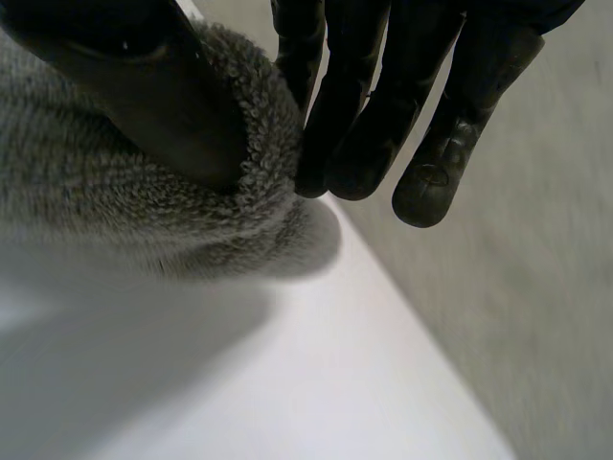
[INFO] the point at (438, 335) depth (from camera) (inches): 24
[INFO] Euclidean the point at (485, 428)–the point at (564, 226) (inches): 12
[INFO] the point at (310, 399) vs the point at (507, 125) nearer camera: point at (310, 399)
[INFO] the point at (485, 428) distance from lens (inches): 22
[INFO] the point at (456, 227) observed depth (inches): 23
